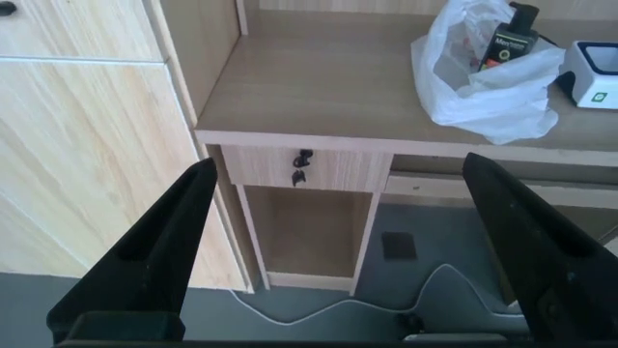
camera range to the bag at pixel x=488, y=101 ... 0.425 metres
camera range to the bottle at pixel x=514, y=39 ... 0.502 metres
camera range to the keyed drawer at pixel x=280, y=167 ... 0.552 metres
